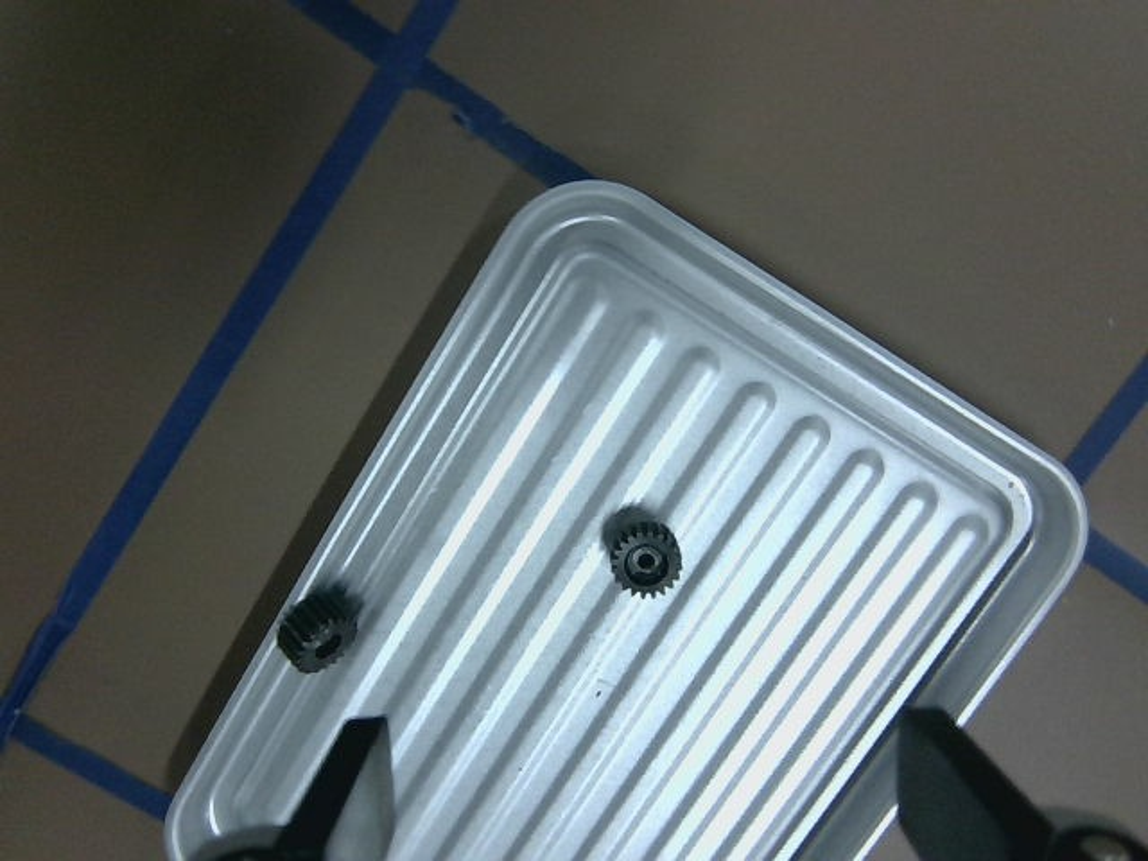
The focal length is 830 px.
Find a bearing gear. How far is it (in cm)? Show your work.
Pixel: (643, 551)
Edge pixels: (637, 523), (654, 594)
Size in the image = sqrt((654 - 637)**2 + (594 - 523)**2) = 73 px
Real size ~ 2.2 cm
Depth = focal length * real size / size in the image = 830 * 2.2 / 73 = 25.0 cm
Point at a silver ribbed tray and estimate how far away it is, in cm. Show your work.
Pixel: (879, 542)
Edge pixels: (352, 493), (887, 818)
Size in the image = sqrt((887 - 352)**2 + (818 - 493)**2) = 626 px
Real size ~ 19.9 cm
Depth = focal length * real size / size in the image = 830 * 19.9 / 626 = 26.4 cm
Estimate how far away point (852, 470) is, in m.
0.26
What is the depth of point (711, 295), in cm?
24.4
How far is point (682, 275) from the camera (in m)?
0.24
